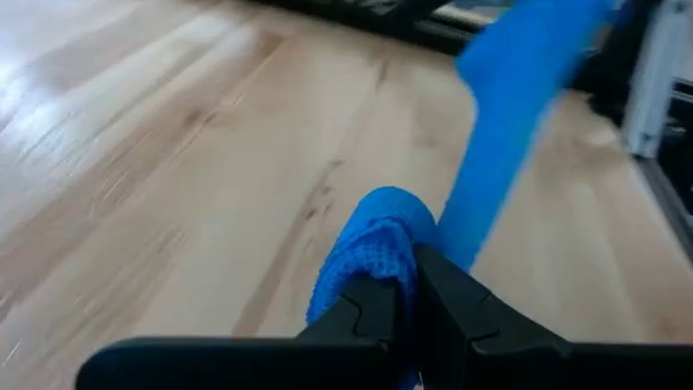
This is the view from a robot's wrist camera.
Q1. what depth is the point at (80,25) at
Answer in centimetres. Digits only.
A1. 33.0

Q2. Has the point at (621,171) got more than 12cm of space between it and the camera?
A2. yes

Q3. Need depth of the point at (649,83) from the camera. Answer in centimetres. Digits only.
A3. 33.1

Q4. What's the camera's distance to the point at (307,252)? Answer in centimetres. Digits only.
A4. 19.6

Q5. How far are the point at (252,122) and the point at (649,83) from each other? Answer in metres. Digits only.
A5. 0.336

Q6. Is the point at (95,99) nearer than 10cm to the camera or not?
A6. no

